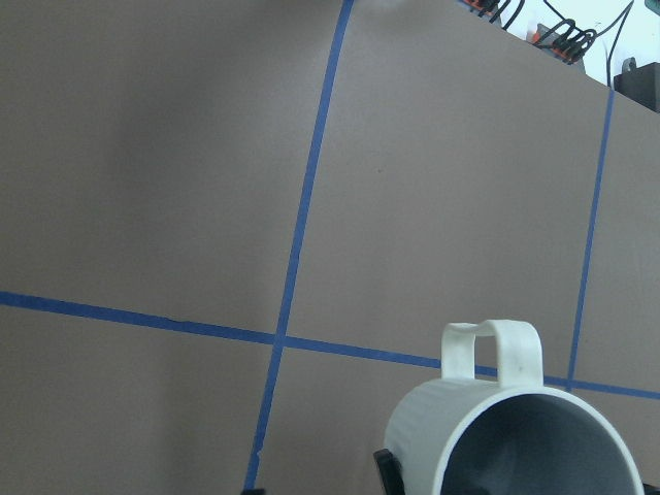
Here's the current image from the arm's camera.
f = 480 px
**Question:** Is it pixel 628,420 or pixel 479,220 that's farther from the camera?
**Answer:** Pixel 628,420.

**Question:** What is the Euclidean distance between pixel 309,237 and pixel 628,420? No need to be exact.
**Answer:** 0.53 m.

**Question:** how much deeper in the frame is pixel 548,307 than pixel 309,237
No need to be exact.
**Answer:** 0.13 m.

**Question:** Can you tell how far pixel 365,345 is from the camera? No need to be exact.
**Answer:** 0.49 m.

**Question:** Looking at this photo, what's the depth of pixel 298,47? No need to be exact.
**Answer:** 0.46 m.

